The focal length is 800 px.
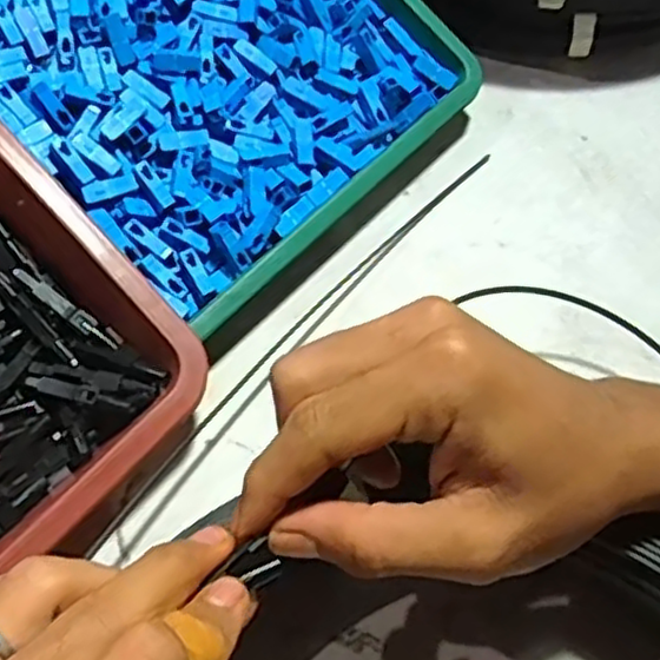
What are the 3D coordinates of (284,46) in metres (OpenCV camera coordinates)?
(-0.025, -0.152, 0.416)

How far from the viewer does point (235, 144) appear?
1.313 ft

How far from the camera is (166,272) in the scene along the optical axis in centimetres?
36.3

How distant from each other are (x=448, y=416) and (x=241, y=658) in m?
0.149

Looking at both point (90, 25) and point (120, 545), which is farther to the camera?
point (90, 25)

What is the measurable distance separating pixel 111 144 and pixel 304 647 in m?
0.235

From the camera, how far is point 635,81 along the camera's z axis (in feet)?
1.535

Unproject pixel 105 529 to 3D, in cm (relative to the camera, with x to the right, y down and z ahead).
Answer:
(-9.4, 8.2, 33.7)

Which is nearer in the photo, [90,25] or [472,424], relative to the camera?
[472,424]

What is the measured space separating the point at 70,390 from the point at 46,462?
0.031 metres

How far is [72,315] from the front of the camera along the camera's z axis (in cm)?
34.4

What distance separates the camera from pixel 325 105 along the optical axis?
411 millimetres

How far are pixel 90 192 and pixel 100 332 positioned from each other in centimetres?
6.7

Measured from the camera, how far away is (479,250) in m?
0.413

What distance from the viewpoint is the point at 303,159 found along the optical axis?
399 mm

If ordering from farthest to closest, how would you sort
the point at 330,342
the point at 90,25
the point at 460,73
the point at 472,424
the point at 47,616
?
the point at 460,73
the point at 90,25
the point at 330,342
the point at 472,424
the point at 47,616

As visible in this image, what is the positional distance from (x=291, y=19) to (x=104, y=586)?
319 mm

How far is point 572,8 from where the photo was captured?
0.439 m

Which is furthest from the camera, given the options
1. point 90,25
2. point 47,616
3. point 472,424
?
point 90,25

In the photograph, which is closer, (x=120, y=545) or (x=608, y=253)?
(x=120, y=545)

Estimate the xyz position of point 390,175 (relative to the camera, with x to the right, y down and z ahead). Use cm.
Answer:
(3.2, -8.2, 41.4)

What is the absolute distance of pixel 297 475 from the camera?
9.05 inches

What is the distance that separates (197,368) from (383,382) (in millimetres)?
129
